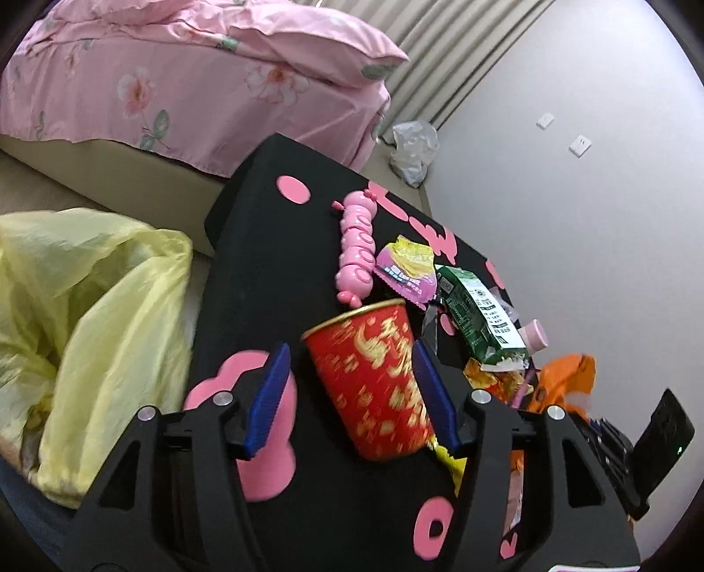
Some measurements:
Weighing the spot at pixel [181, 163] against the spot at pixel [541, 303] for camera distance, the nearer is the spot at pixel [181, 163].
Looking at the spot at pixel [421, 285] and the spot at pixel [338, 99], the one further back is the spot at pixel [338, 99].
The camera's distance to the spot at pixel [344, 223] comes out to 26.7 cm.
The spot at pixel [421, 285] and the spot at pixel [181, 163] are 54.9 cm apart.
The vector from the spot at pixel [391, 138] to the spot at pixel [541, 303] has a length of 183.7 cm.
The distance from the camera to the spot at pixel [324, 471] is 13.6 cm.
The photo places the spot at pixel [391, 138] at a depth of 202.2 cm.
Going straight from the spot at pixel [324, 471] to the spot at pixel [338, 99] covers 48.1 cm.
